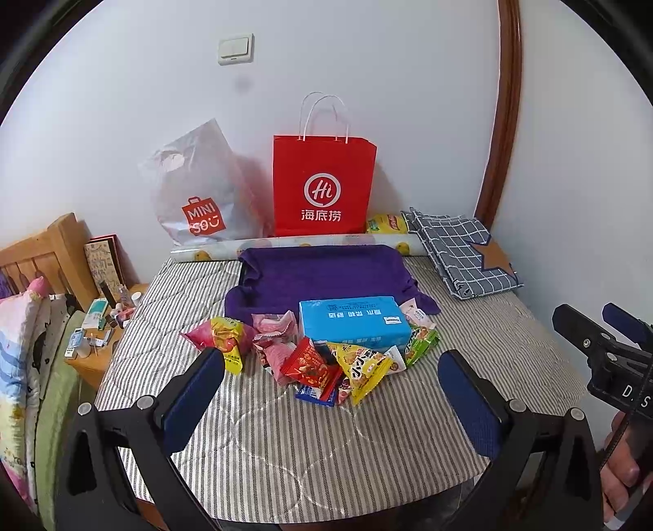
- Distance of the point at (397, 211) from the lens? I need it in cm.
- I'd say 74.7 cm.
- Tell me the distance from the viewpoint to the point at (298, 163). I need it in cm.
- It's roughly 51.4 cm from the lens.
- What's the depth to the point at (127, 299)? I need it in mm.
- Around 603 mm.
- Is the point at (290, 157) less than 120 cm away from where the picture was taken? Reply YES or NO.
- YES
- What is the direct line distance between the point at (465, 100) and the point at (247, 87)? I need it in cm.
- That's roughly 62.4 cm.
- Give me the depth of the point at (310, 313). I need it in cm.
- The depth is 36.1 cm.
